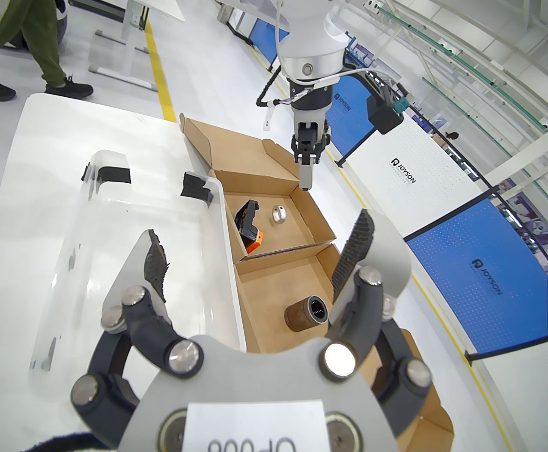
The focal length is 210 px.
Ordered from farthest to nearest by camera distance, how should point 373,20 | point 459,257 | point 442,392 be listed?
point 373,20 → point 459,257 → point 442,392

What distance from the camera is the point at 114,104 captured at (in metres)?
1.38

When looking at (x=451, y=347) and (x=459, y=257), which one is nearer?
(x=451, y=347)

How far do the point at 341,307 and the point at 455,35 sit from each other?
5.62 m

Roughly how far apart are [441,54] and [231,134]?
5009mm

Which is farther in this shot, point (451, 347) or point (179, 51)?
point (179, 51)

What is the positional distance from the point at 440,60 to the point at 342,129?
8.391 feet

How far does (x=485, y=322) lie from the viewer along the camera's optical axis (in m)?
1.93

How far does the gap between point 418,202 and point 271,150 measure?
246.4cm

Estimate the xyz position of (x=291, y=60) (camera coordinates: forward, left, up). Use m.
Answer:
(0.227, -0.029, 0.177)

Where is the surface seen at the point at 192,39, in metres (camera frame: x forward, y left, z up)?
(2.832, 1.042, 2.531)

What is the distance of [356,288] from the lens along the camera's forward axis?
7.9 cm

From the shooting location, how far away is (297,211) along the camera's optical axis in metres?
0.66

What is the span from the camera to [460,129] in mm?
2831

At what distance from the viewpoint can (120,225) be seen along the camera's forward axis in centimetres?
34.2

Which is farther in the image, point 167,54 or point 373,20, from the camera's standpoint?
point 373,20

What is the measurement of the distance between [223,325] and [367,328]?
0.27 metres

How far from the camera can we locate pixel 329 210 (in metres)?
2.08

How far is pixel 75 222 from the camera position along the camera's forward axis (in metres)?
0.24

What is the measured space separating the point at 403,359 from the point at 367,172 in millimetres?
3178

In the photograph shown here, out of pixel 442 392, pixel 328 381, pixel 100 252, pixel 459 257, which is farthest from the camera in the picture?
pixel 459 257

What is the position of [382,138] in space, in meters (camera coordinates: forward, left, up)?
(2.684, -1.551, 1.045)

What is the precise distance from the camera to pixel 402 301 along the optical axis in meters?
1.86
